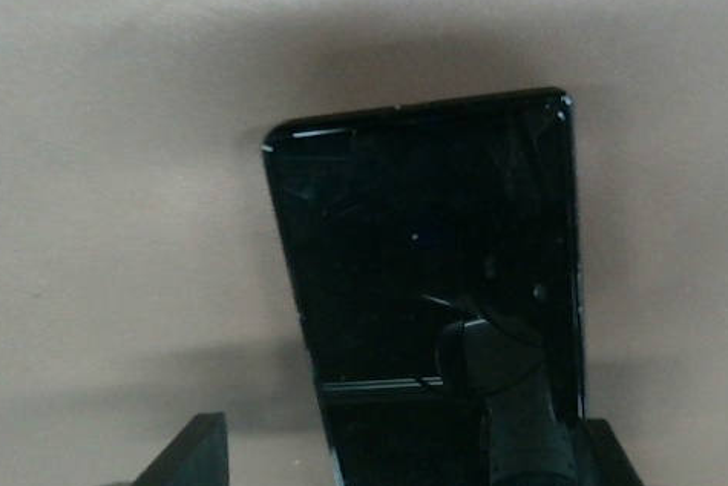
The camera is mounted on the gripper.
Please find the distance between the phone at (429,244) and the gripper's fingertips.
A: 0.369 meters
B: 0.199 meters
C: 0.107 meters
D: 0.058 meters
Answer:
D
